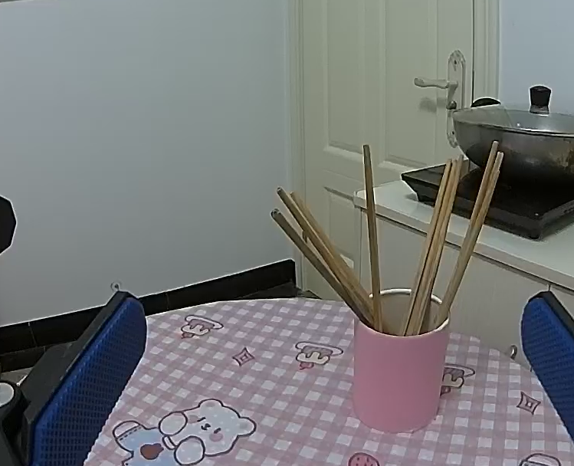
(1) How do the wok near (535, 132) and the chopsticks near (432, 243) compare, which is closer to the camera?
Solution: the chopsticks
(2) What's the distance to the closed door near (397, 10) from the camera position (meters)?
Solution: ~1.27 meters
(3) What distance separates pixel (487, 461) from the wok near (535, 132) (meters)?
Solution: ~0.48 meters
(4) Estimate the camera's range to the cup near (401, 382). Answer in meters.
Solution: ~0.37 meters
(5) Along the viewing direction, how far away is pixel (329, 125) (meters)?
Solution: ~1.71 meters
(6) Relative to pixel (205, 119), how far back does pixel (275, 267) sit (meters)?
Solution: ~0.35 meters
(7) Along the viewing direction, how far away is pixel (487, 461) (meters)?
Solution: ~0.34 meters
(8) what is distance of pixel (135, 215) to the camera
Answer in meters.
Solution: ~1.74 meters
